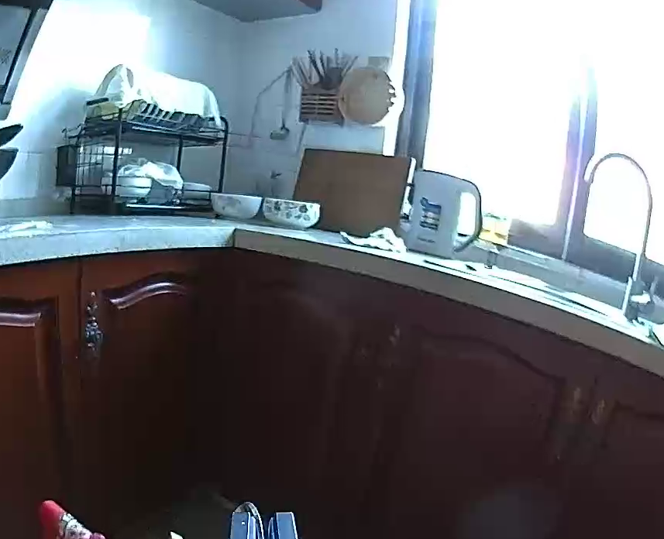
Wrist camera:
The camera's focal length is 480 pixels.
- Give me the range from the camera to point (610,180). Round it. Say it as you would aloud.
- one hundred twenty-three centimetres
- Give me the range from the camera to point (245,99). Round it. Say it as you would aloud.
- one hundred seventy-eight centimetres
- Give me the range from the camera to point (648,372). Round it. Say it as you would aloud.
- sixty-seven centimetres
- Give me the range from the camera to point (321,101). Round it. Say it as you would aloud.
- one hundred fifty-nine centimetres
